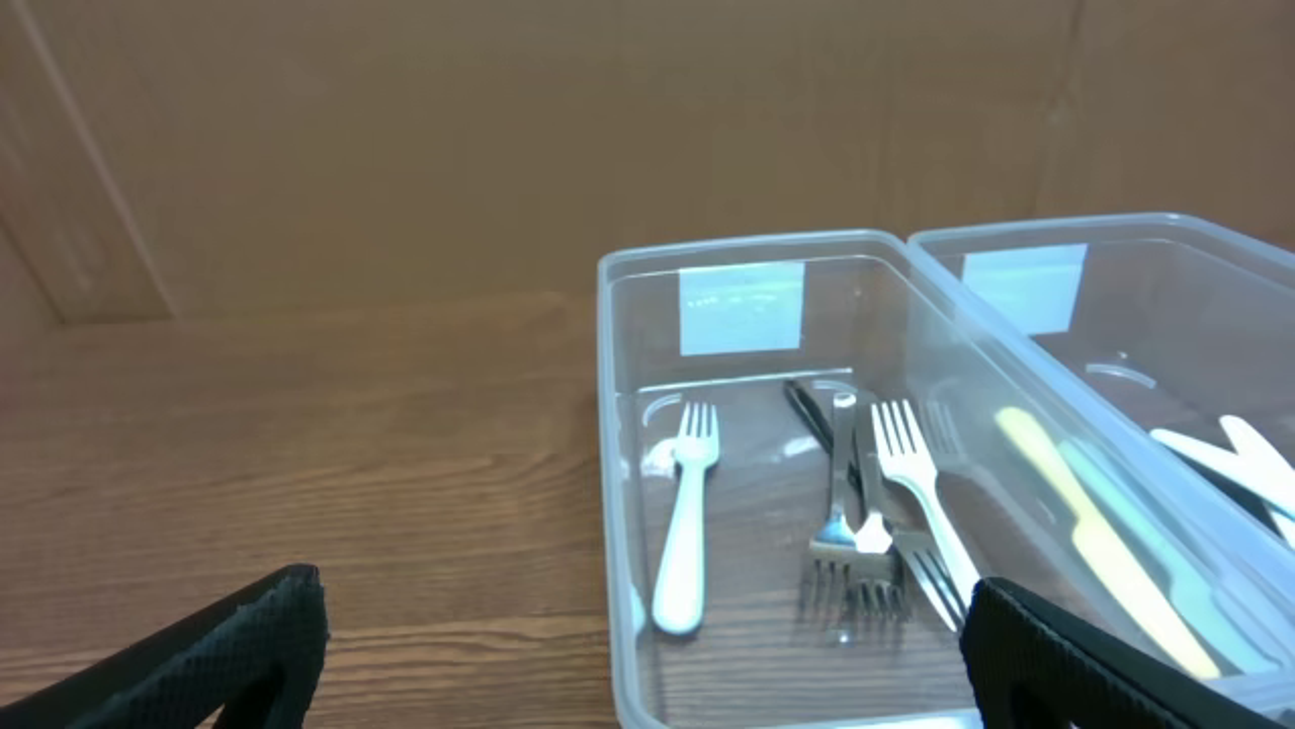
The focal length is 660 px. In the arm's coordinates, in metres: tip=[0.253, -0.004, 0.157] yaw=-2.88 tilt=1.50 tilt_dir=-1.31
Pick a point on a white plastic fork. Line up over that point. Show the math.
White plastic fork: at (680, 576)
Spot straight below the gripper: below the picture
Gap right in the picture ~ 0.007 m
Gap up in the picture ~ 0.147 m
Picture right, in the arm's axes = (cos(yaw), sin(yaw)) = (cos(-2.88), sin(-2.88)) = (-0.966, -0.259)
Picture up, in the arm's axes = (-sin(yaw), cos(yaw)) = (0.259, -0.966)
Move = gap right * picture right + gap up * picture up = 0.007 * (-0.966, -0.259) + 0.147 * (0.259, -0.966) = (0.031, -0.144) m
Target = tip + move = (0.253, -0.004) + (0.031, -0.144) = (0.284, -0.148) m
Distance to move = sqrt(0.031**2 + (-0.144)**2) = 0.147 m
Lined up to begin with (within 0.02 m)? 0.147 >= 0.02, so no
